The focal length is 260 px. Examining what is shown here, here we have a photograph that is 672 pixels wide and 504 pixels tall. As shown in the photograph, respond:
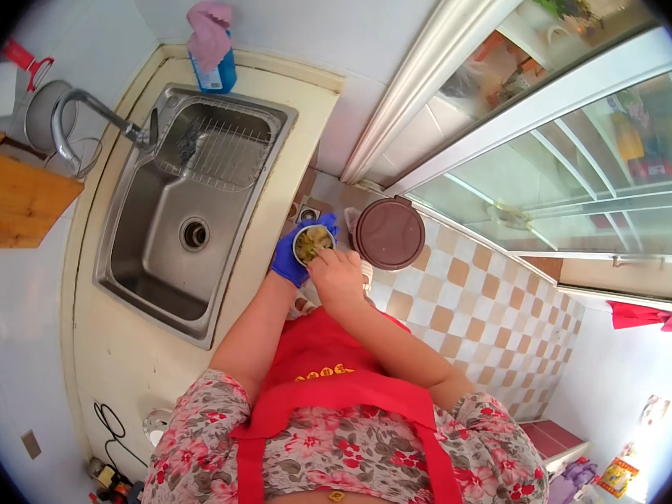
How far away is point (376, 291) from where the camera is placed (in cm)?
135.7

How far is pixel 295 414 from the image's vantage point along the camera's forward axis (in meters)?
0.231

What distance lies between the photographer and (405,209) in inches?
40.83

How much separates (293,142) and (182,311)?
0.507m

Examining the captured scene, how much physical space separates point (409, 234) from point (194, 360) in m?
0.909

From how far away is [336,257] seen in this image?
413 mm

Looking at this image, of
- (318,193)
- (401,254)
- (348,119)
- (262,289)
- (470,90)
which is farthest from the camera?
(318,193)

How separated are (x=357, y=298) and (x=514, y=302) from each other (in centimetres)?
166.3

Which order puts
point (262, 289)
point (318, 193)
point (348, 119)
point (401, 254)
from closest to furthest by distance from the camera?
point (262, 289)
point (348, 119)
point (401, 254)
point (318, 193)

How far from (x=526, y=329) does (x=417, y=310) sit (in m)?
1.004

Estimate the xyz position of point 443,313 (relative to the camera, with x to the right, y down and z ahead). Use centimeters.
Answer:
(62.8, 35.9, 139.4)

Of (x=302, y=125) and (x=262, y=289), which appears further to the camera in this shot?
(x=302, y=125)

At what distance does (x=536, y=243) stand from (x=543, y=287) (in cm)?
36.9

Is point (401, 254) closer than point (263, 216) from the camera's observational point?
No

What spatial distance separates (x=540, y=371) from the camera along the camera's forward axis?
1515 millimetres

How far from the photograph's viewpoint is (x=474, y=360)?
1.398m

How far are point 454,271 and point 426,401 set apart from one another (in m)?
1.295

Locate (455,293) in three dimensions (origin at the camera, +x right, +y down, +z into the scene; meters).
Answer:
(0.701, 0.244, 1.396)

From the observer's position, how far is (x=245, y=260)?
0.550 metres

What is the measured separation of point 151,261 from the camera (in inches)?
27.28

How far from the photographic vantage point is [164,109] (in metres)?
0.526

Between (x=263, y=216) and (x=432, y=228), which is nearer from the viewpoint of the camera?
(x=263, y=216)

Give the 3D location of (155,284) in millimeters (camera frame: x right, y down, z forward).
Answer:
(-546, 95, 638)
